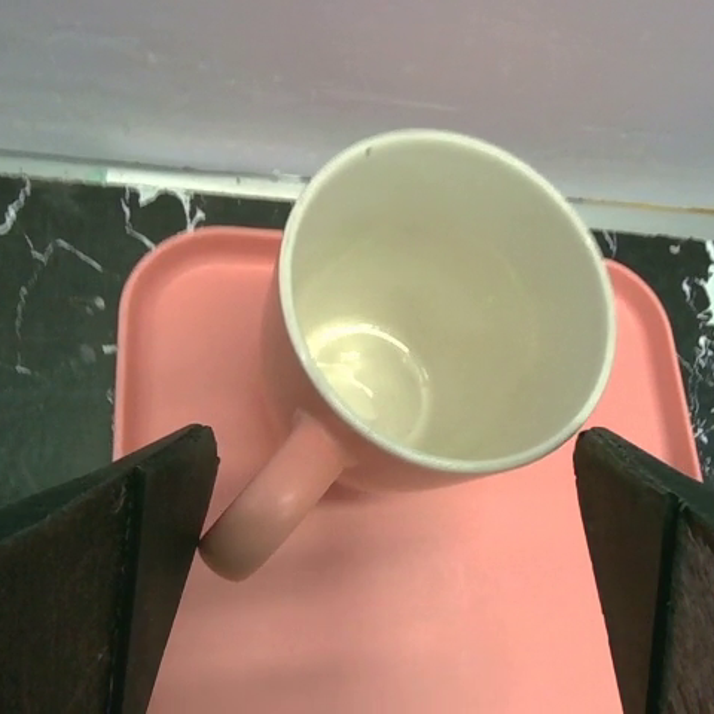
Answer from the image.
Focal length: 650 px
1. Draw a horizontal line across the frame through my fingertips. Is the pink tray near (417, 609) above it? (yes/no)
No
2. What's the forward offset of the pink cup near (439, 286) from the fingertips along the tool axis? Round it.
6 centimetres
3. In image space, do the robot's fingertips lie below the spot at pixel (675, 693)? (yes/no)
No
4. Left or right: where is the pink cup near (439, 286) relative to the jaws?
Right
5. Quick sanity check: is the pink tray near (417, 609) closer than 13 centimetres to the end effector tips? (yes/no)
Yes
